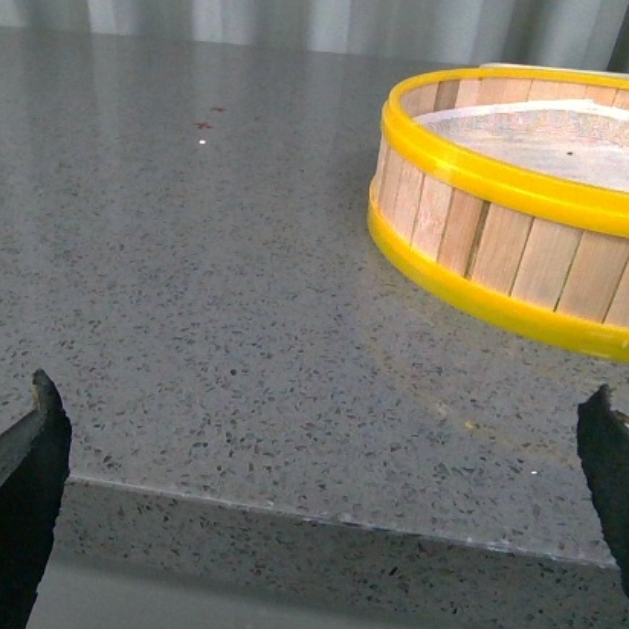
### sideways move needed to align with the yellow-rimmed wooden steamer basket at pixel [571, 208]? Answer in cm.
10.2 cm right

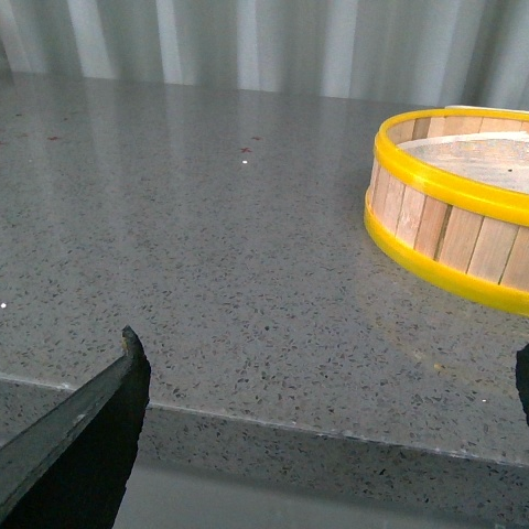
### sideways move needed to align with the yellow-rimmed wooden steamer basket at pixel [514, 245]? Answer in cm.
10.8 cm right

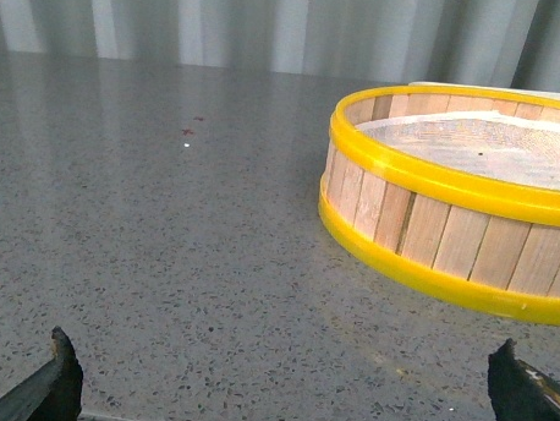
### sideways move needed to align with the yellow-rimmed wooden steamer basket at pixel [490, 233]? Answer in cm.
10.9 cm right

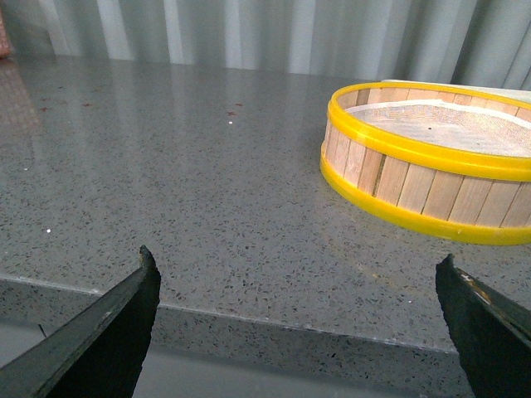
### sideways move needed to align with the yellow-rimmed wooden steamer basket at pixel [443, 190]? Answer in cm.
11.4 cm right

